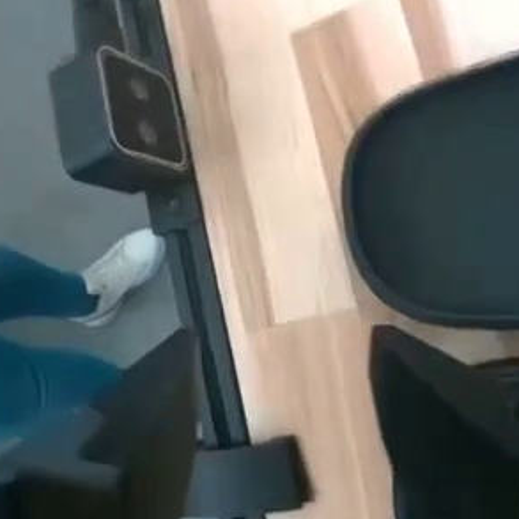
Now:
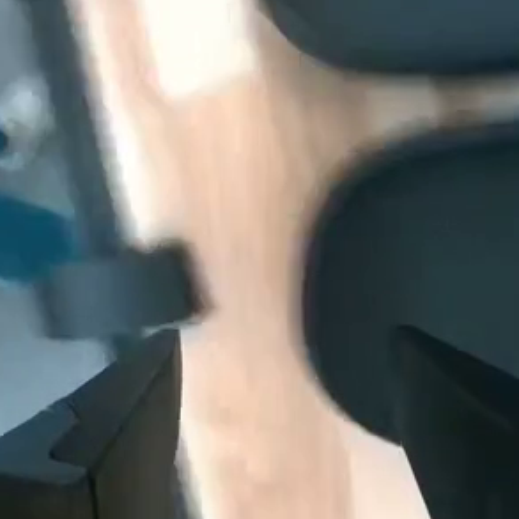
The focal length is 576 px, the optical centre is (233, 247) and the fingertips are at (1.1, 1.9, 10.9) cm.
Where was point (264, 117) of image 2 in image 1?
[359, 343]
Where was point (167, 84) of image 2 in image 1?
[279, 317]
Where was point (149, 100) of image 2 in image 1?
[264, 325]
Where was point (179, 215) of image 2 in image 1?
[292, 417]
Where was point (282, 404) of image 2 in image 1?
out of view
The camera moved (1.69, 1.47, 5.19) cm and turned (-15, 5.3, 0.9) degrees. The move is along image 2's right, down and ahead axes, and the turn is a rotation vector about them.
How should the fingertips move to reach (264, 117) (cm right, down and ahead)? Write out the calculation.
In image 1: (359, 343)
Lens distortion: small
With the camera's turn undone = (359, 343) rotated by (15, -5.3, -0.9) degrees = (303, 189)
Shift in y = 189 − 117 = 72 px
Pixels from centre = 189 − 247 = -58 px
Depth = (focal length × move down − pixels from centre × move ahead) / shift = (576 × 1.47 − (-58) × 5.19) / 72 = (846.72 − (-301.02)) / 72 = 1147.74 / 72 = 15.9 cm
Right of the camera = (x − centre x) × depth / focal length = (264 − 233) × 15.9 / 576 = 0.9 cm
Down from the camera = (y − centre y) × depth / focal length = (117 − 247) × 15.9 / 576 = -3.6 cm
Offset = (right, down, depth) − fingertips = (0.9, -3.6, 15.9) − (1.1, 1.9, 10.9) = (-0.2, -5.5, 5.0) cm
Between the fingers? no
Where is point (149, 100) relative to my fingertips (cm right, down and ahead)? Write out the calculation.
In image 1: (264, 325)
Lens distortion: small
With the camera's turn undone = (264, 325) rotated by (15, -5.3, -0.9) degrees = (210, 173)
Shift in y = 173 − 100 = 73 px
Pixels from centre = 173 − 247 = -74 px
Depth = (focal length × move down − pixels from centre × move ahead) / shift = (576 × 1.47 − (-74) × 5.19) / 73 = (846.72 − (-384.06)) / 73 = 1230.78 / 73 = 16.9 cm
Right of the camera = (x − centre x) × depth / focal length = (149 − 233) × 16.9 / 576 = -2.5 cm
Down from the camera = (y − centre y) × depth / focal length = (100 − 247) × 16.9 / 576 = -4.3 cm
Offset = (right, down, depth) − fingertips = (-2.5, -4.3, 16.9) − (1.1, 1.9, 10.9) = (-3.6, -6.2, 6.0) cm
Between the fingers? no
